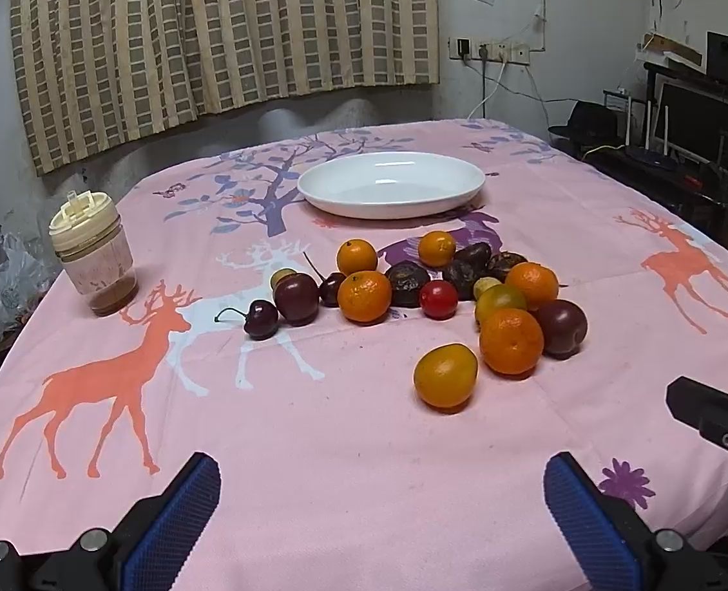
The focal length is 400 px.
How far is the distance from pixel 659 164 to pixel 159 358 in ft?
4.463

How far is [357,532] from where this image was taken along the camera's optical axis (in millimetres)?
166

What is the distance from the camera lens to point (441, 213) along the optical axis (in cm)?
48.3

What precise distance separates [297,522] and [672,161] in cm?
145.4

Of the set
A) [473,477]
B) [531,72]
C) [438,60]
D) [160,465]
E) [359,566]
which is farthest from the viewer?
[531,72]

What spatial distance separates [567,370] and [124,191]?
1.460 m

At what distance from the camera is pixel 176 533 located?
7.5 cm

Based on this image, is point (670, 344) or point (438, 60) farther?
point (438, 60)

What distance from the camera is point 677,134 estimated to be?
1129mm

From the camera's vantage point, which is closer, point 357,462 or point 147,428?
point 357,462

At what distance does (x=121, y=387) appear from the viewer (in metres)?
0.273

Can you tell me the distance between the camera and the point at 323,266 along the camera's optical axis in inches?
15.61

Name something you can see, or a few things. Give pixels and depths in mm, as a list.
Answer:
- pink deer-print cloth [322, 470]: 203 mm
- yellow-orange fruit [445, 375]: 224 mm
- red tomato [437, 298]: 303 mm
- empty white plate [390, 185]: 575 mm
- lidded plastic jar [93, 261]: 335 mm

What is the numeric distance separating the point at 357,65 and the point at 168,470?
4.244 ft

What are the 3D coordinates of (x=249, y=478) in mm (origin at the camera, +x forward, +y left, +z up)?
(202, 67, -102)

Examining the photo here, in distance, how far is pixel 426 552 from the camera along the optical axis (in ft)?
0.502

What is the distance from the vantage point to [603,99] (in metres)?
1.328

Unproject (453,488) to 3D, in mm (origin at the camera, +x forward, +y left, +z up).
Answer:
(181, -46, -98)
